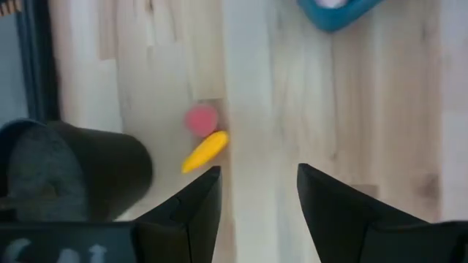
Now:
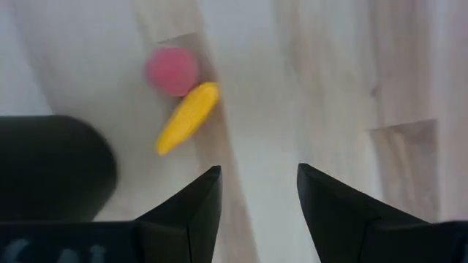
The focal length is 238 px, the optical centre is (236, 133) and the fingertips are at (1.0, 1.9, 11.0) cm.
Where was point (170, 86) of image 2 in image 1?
[197, 129]
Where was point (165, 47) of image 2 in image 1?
[200, 105]
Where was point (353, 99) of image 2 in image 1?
[319, 159]
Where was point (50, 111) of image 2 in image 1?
[121, 131]
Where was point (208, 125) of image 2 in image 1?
[217, 159]
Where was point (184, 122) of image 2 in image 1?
[202, 153]
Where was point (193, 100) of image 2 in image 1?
[210, 140]
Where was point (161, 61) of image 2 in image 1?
[196, 113]
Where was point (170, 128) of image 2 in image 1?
[192, 156]
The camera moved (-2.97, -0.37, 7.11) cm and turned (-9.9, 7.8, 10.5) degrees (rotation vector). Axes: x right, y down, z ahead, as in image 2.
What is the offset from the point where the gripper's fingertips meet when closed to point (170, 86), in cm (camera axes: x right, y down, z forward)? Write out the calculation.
Match in image 1: (197, 129)
Lens distortion: small
Corrected for the turn = (197, 129) rotated by (9.9, -7.8, -10.5) degrees = (158, 97)
Parallax in x = 158 - 170 = -12 px
Pixels from centre = 158 - 236 = -78 px
Depth = (focal length · move right - pixels from centre · move ahead) / parallax = (238 · (-2.97) - (-78) · 7.11) / (-12) = (-706.86 - (-554.58)) / (-12) = -152.28 / (-12) = 12.7 cm
Right of the camera = (x - centre x) · depth / focal length = (170 - 236) · 12.7 / 238 = -3.5 cm
Down from the camera = (y - centre y) · depth / focal length = (86 - 133) · 12.7 / 238 = -2.5 cm
Offset = (right, down, depth) - fingertips = (-3.5, -2.5, 12.7) - (1.0, 1.9, 11.0) = (-4.5, -4.4, 1.7) cm
Would the fingertips close on that exact spot? no
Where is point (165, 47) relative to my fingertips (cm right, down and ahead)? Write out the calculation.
Match in image 1: (200, 105)
Lens distortion: small
Corrected for the turn = (200, 105) rotated by (9.9, -7.8, -10.5) degrees = (155, 71)
Parallax in y = 71 - 47 = 24 px
Pixels from centre = 71 - 133 = -62 px
Depth = (focal length · move down - pixels from centre · move ahead) / parallax = (238 · (-0.37) - (-62) · 7.11) / 24 = (-88.06 - (-440.82)) / 24 = 352.76 / 24 = 14.7 cm
Right of the camera = (x - centre x) · depth / focal length = (165 - 236) · 14.7 / 238 = -4.4 cm
Down from the camera = (y - centre y) · depth / focal length = (47 - 133) · 14.7 / 238 = -5.3 cm
Offset = (right, down, depth) - fingertips = (-4.4, -5.3, 14.7) - (1.0, 1.9, 11.0) = (-5.4, -7.2, 3.7) cm
Would the fingertips close on that exact spot? no
